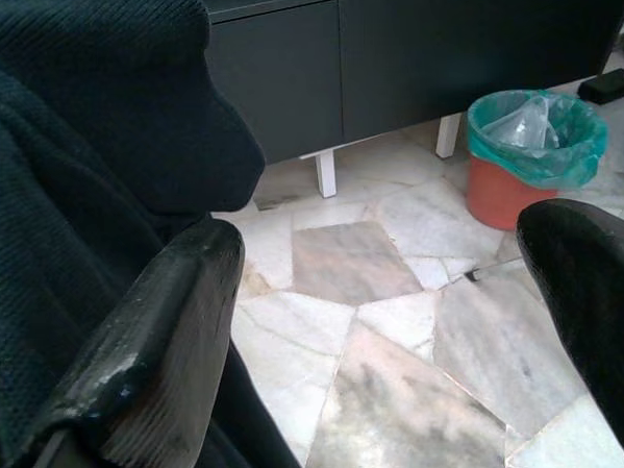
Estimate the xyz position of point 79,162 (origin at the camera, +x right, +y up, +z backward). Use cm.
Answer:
(-4.8, 1.5, -8.6)

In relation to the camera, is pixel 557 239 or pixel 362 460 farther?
pixel 362 460

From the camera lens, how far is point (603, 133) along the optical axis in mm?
846

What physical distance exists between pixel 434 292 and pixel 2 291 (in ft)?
2.926

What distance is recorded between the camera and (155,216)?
0.385ft

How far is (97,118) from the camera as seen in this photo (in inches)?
3.66

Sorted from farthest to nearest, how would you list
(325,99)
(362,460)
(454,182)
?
(454,182) → (325,99) → (362,460)

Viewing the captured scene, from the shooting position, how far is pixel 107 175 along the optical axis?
3.87 inches

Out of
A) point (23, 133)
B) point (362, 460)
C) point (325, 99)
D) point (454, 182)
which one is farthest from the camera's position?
point (454, 182)

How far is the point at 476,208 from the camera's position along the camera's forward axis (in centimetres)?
102.4

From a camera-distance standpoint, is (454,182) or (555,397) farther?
(454,182)

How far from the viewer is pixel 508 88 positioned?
99.1 centimetres

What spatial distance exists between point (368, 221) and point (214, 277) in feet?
3.227

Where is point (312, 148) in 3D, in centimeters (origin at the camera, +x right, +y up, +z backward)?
(-0.1, 19.1, -93.5)

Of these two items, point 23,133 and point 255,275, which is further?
point 255,275

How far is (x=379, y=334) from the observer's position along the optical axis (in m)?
0.839

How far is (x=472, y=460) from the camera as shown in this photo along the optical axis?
0.675 meters

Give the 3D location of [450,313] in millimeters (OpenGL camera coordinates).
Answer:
(281, -160, -857)

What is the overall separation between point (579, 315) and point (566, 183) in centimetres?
86.8

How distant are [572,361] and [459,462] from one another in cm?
70.7

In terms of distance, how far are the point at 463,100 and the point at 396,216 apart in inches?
12.28

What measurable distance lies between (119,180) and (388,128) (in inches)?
35.90

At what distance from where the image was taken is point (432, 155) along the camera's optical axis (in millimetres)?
1208
